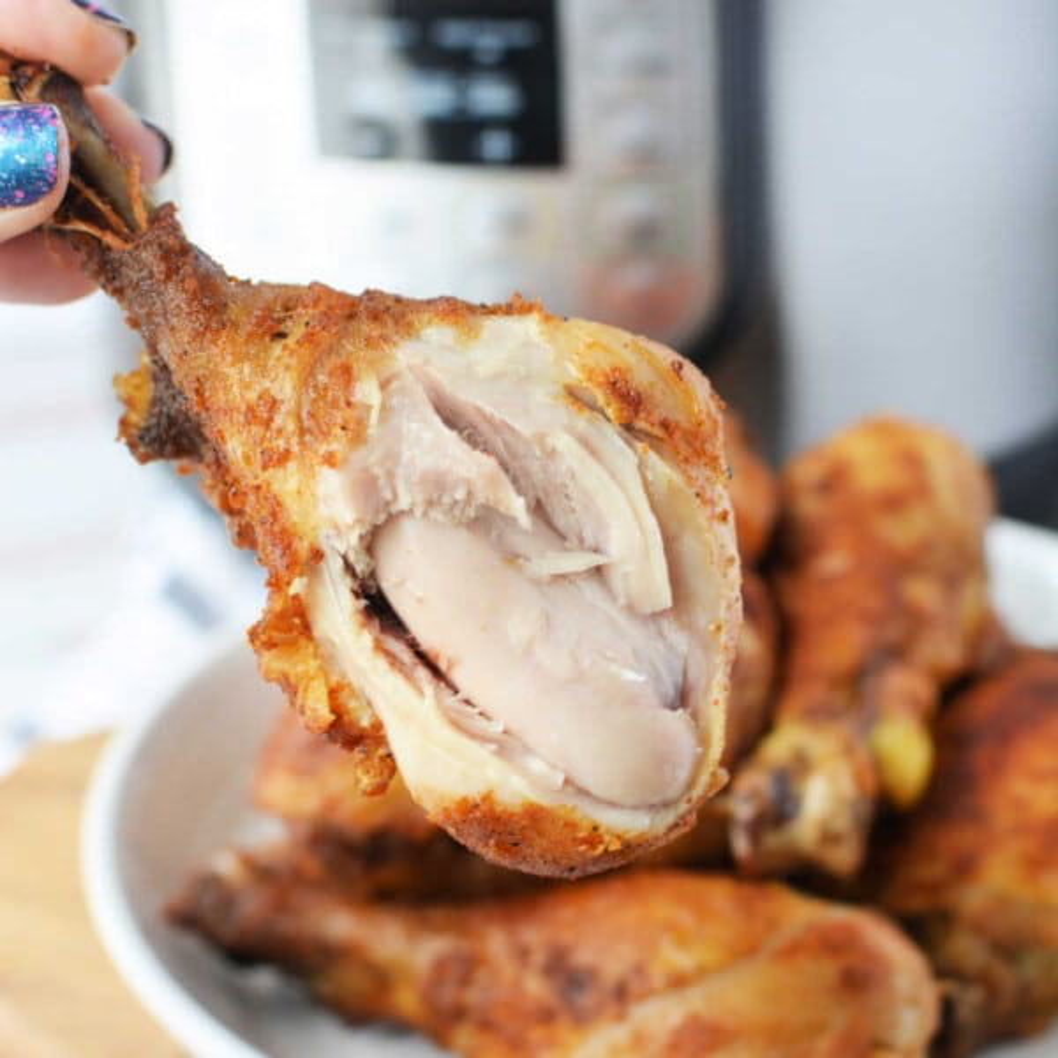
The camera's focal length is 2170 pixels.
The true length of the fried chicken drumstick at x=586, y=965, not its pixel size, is 12.3 centimeters.
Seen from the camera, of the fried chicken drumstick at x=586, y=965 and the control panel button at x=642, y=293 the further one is the control panel button.
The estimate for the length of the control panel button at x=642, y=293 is 2.7 centimeters.
